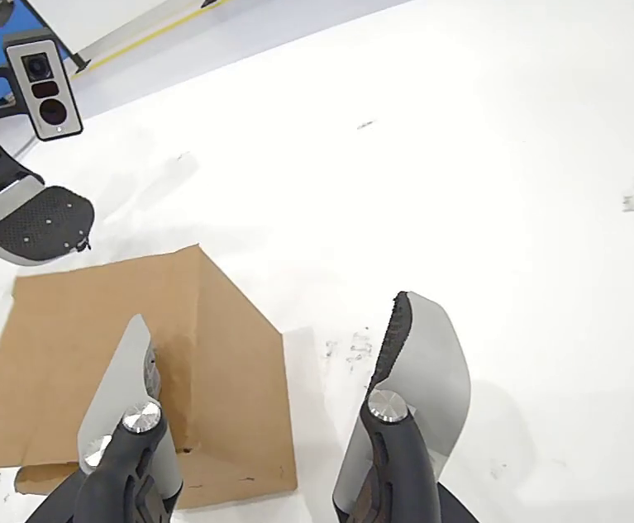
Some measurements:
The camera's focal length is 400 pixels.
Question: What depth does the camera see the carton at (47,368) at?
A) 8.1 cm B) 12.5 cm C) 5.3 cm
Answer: B

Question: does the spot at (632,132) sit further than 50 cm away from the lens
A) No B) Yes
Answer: A

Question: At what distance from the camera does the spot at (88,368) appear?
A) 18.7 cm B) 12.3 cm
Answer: B

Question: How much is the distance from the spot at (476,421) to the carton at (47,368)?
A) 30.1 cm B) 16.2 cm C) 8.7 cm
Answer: B

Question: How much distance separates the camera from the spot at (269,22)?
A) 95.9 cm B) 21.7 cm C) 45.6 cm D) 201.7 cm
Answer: D

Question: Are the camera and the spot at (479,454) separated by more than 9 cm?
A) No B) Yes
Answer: B

